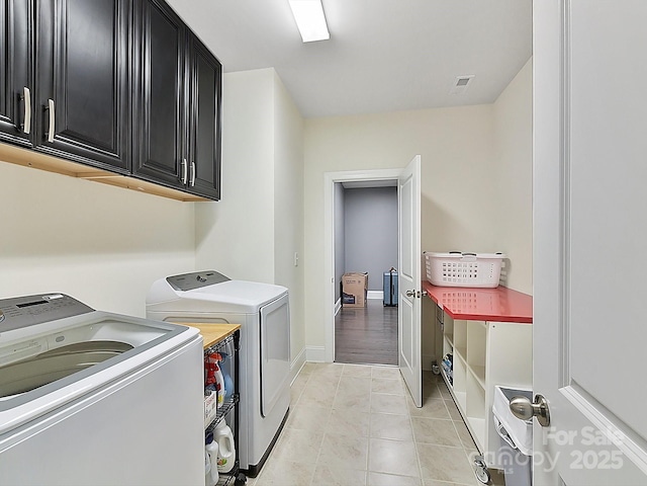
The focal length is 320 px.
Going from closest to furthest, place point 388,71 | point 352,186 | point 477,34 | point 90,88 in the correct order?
point 90,88 → point 477,34 → point 388,71 → point 352,186

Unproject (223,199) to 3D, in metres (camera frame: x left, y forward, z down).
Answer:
(0.78, 2.47, -0.34)

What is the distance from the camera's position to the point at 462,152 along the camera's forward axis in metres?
3.10

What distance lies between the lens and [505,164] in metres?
2.74

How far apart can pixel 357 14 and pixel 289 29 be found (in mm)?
436

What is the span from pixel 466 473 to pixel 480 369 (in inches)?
23.5

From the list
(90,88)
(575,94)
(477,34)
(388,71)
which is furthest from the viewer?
(388,71)

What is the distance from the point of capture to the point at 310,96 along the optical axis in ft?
9.45

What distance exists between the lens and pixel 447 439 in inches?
80.1

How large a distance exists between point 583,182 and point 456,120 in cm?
294

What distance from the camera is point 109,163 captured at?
4.30ft

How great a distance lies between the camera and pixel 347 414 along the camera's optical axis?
91.2 inches

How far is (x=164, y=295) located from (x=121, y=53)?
3.89ft

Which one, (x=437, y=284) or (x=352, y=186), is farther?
(x=352, y=186)

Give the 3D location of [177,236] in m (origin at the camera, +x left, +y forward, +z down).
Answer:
(1.06, 2.28, -0.05)

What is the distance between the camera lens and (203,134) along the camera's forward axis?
6.68 ft

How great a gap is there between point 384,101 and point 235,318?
2.39 m

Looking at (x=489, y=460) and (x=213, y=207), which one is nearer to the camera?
(x=489, y=460)

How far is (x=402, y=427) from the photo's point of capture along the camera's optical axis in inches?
85.0

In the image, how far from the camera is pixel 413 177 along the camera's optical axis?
2.50m

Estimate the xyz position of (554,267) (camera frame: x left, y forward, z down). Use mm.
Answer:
(-455, 621, 49)

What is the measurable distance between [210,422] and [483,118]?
10.9 feet

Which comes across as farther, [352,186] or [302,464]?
[352,186]
